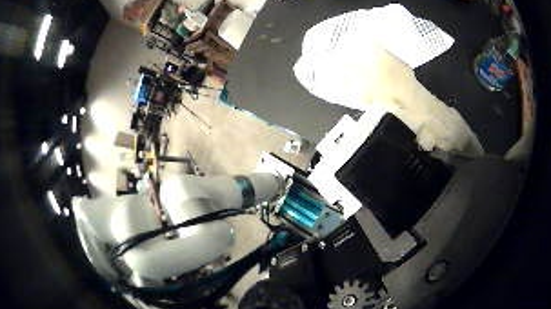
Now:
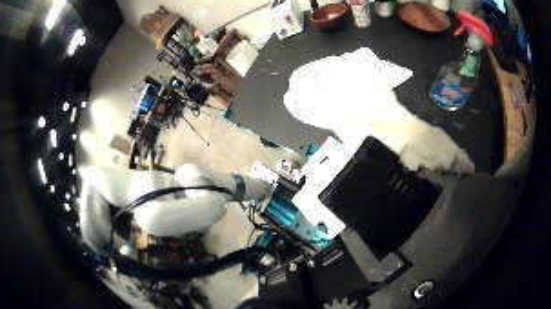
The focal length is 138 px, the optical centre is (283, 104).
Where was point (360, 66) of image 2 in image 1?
[397, 24]
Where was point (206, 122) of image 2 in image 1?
[206, 105]
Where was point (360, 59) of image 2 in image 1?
[392, 15]
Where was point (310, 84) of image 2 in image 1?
[333, 46]
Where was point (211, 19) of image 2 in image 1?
out of view
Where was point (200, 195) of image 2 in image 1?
[193, 231]
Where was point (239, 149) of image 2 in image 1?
[242, 130]
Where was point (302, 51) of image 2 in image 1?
[311, 9]
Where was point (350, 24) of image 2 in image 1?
out of view
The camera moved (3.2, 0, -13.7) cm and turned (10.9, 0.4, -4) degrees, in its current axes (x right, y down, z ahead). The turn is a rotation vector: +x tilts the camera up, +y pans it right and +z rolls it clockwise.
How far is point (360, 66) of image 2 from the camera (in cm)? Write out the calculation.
Match in image 1: (397, 24)
Lens distortion: too large to triangulate
Depth ≈ 40.7 cm
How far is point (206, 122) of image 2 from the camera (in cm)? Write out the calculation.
Match in image 1: (206, 105)
Lens distortion: too large to triangulate
Depth ≈ 243.0 cm
